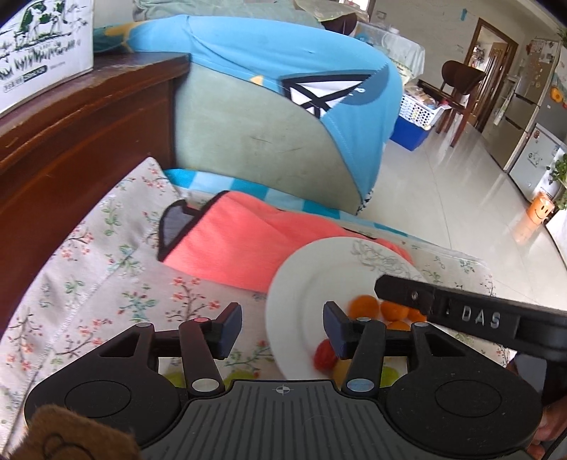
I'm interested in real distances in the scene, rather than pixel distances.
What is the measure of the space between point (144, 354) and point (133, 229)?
24.9cm

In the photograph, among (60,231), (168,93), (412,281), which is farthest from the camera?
(168,93)

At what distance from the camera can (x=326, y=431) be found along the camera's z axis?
43 mm

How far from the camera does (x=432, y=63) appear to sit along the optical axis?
116.50 inches

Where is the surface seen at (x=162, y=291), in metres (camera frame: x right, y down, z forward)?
(-0.120, 0.046, 0.240)

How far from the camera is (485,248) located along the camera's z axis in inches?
39.77

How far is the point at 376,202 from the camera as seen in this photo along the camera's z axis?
1022 mm

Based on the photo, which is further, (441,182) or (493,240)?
(441,182)

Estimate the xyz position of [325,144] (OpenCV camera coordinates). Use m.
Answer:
(0.056, -0.134, 0.331)

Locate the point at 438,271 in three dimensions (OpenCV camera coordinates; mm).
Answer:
(225, 39, 337)

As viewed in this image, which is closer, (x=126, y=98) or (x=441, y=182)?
(x=126, y=98)

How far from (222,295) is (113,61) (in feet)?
1.140

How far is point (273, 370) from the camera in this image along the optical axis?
20.9cm

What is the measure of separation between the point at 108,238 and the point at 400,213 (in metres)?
1.017

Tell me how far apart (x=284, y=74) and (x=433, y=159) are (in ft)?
5.576

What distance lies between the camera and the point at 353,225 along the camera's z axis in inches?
14.44

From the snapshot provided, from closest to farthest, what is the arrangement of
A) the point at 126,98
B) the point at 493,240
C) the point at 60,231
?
1. the point at 60,231
2. the point at 126,98
3. the point at 493,240

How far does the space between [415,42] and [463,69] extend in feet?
1.788

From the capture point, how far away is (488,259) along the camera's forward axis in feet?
3.141

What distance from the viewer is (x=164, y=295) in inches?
9.33

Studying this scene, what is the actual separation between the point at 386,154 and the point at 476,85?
129.0cm

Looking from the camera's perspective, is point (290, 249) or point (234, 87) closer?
point (290, 249)

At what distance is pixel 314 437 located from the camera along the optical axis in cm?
4.1
